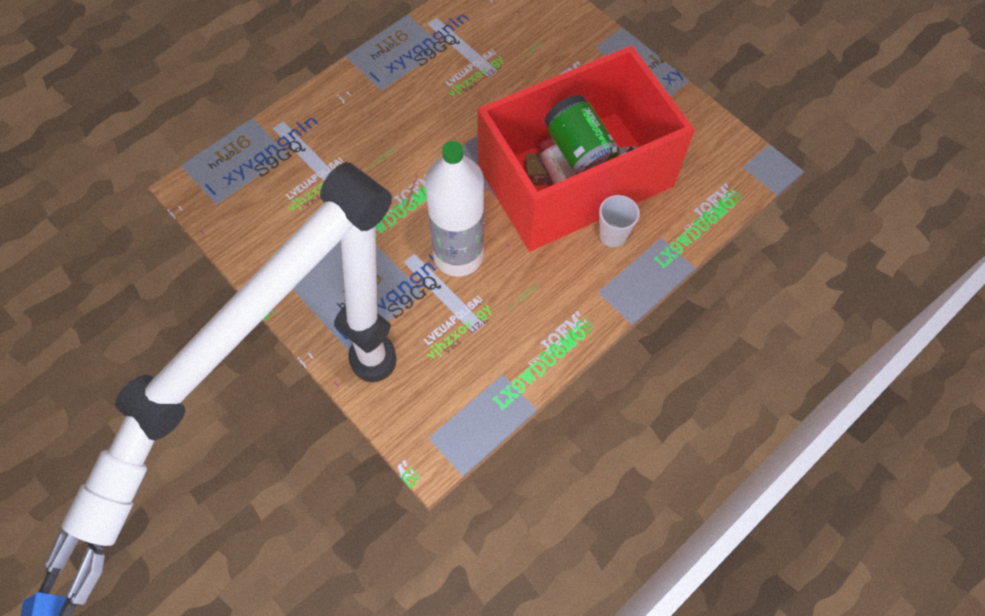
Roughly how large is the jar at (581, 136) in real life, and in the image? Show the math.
Actual size ≈ 12.5 cm
Edges: (560, 102), (598, 164)
Size in the image = √((598 − 560)² + (164 − 102)²) = 73 px
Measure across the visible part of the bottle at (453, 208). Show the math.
Actual size ≈ 8.3 cm
Edges: (428, 208), (482, 208)
Size in the image = 482 − 428 = 54 px
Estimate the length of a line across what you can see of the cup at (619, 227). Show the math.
Actual size ≈ 8.6 cm
Edges: (619, 195), (619, 246)
Size in the image = 246 − 195 = 51 px
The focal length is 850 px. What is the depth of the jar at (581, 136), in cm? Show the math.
Distance from the camera = focal length × actual size ÷ size in the image = 850 × 12.5 ÷ 73 = 145.5 cm
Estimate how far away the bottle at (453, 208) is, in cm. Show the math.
Distance from the camera = focal length × actual size ÷ size in the image = 850 × 8.3 ÷ 54 = 130.6 cm
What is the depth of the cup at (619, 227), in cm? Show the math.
Distance from the camera = focal length × actual size ÷ size in the image = 850 × 8.6 ÷ 51 = 143.3 cm
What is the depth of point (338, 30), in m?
2.491
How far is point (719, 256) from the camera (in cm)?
218.7
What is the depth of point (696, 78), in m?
2.430
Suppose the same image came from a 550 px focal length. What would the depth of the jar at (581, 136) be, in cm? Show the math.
Distance from the camera = focal length × actual size ÷ size in the image = 550 × 12.5 ÷ 73 = 94.2 cm
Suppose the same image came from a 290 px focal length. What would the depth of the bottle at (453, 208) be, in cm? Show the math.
Distance from the camera = focal length × actual size ÷ size in the image = 290 × 8.3 ÷ 54 = 44.6 cm
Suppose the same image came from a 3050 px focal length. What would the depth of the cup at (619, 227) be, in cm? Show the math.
Distance from the camera = focal length × actual size ÷ size in the image = 3050 × 8.6 ÷ 51 = 514.3 cm
